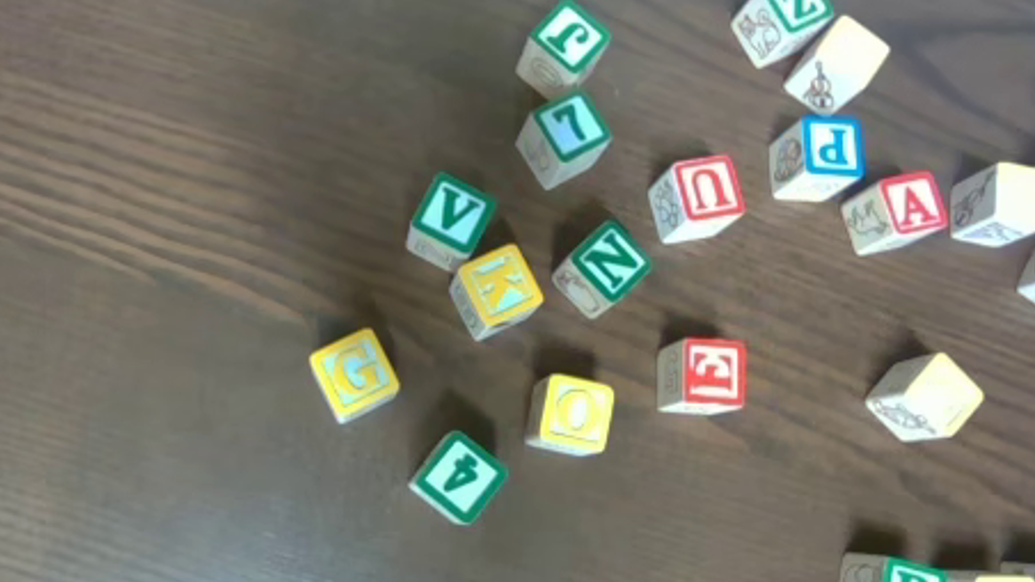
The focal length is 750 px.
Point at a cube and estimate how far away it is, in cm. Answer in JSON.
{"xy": [923, 402], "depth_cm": 34.3}
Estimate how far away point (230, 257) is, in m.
0.352
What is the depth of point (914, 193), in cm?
35.8
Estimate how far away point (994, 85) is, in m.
0.408
